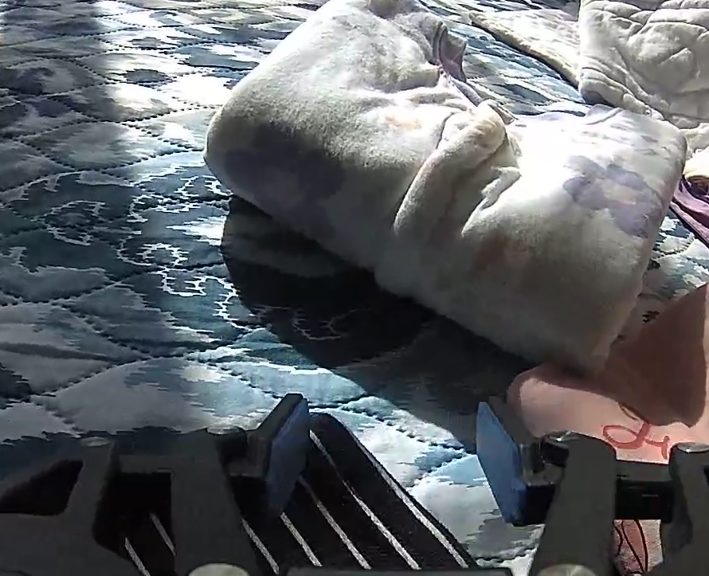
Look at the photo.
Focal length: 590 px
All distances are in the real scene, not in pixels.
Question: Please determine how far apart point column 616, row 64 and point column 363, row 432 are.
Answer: 45.5cm

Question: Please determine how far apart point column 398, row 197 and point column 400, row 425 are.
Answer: 9.0cm

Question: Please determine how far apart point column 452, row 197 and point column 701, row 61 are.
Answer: 39.4cm

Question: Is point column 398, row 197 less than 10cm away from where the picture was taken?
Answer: no

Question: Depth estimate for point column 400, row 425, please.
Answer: 22.0cm

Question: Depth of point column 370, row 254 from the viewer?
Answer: 24.8cm

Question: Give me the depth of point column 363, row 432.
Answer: 21.4cm

